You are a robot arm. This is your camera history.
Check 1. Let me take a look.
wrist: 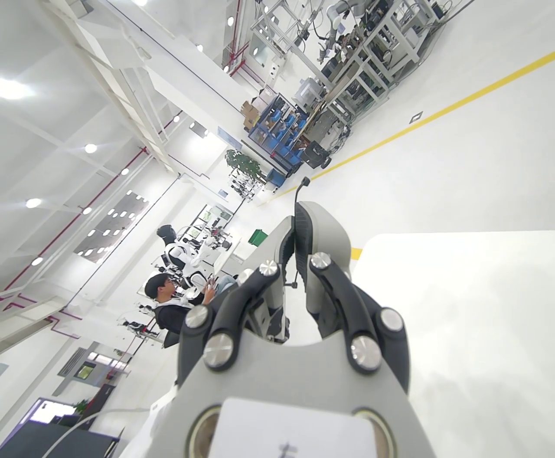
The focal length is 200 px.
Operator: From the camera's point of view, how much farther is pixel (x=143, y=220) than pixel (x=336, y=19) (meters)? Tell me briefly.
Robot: 3.34m farther.
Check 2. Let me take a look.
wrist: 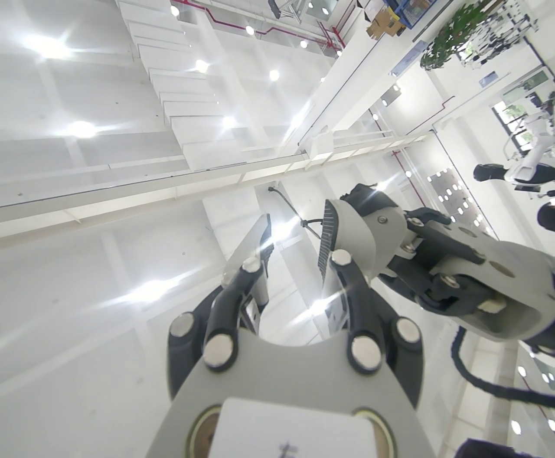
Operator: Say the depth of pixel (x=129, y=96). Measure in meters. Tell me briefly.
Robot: 3.82m, roughly.
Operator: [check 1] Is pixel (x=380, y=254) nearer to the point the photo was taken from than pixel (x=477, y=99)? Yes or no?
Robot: Yes.
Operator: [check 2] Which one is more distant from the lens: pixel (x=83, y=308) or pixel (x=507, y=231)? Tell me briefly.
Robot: Pixel (x=507, y=231), I'd say.
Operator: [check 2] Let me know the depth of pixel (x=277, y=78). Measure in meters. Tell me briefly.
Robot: I'd say 5.75m.
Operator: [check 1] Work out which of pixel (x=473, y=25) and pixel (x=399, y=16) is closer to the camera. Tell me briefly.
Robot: That's pixel (x=473, y=25).
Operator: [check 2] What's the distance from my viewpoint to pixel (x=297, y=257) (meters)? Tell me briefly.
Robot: Pixel (x=297, y=257) sits about 5.04m away.
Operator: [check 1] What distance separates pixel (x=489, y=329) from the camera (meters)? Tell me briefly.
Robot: 0.26m, roughly.
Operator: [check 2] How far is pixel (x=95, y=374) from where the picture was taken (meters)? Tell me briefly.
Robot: Maybe 2.91m.
